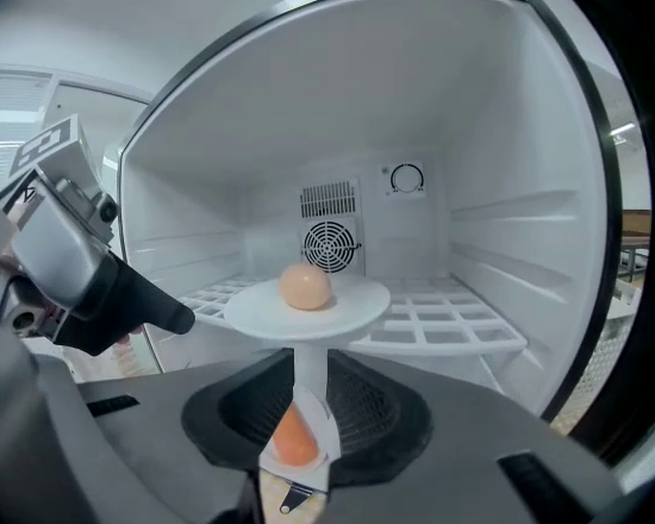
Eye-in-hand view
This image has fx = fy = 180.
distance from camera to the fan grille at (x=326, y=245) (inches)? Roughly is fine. 11 in
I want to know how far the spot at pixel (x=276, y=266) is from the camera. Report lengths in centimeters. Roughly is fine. 32 cm
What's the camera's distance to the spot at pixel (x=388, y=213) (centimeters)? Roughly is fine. 25 cm
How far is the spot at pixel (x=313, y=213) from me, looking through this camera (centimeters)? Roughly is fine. 28 cm
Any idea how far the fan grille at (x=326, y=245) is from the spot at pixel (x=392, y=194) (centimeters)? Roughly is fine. 12 cm
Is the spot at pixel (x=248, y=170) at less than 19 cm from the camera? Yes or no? No
